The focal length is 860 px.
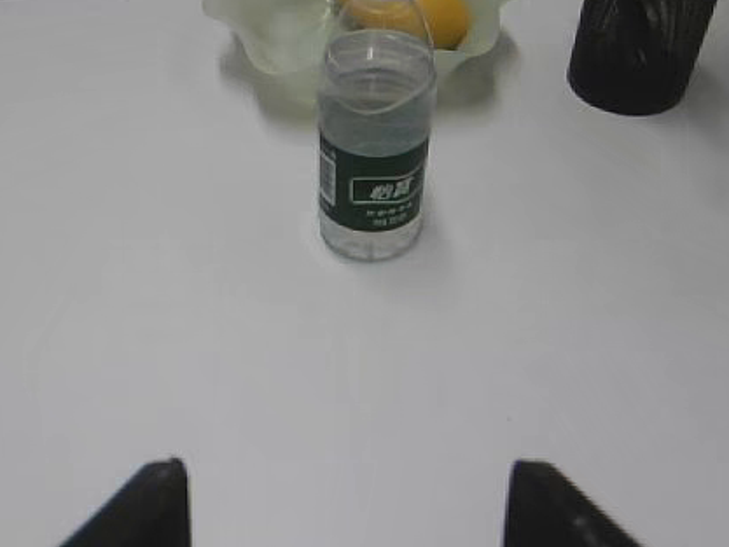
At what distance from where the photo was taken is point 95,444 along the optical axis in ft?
1.29

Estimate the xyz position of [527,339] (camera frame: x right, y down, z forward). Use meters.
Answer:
(0.083, 0.034, 0.446)

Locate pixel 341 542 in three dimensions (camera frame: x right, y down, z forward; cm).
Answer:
(-1.0, 11.5, 36.6)

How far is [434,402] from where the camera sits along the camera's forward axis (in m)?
0.42

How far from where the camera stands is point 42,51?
24.03 inches

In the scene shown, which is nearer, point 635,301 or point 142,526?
point 142,526

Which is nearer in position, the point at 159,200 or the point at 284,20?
the point at 159,200

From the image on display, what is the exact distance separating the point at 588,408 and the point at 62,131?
0.36 metres

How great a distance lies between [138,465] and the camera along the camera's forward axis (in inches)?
15.27

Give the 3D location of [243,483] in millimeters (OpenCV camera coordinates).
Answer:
(-54, 95, 384)

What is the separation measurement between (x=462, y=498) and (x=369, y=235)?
5.96 inches

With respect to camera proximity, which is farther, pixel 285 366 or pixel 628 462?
pixel 285 366

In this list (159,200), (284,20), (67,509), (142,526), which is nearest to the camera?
(142,526)

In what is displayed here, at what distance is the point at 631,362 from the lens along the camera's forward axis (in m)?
0.44

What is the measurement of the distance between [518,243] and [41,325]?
265mm

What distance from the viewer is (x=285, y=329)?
445mm

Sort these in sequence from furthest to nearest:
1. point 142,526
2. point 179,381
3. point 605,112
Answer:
point 605,112 > point 179,381 > point 142,526

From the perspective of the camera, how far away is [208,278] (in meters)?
0.47

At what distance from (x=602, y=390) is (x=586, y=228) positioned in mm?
114

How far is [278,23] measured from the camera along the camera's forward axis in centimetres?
62.9

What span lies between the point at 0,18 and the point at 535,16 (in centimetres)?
39.9

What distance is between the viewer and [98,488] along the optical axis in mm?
380

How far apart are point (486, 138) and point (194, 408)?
0.869 feet
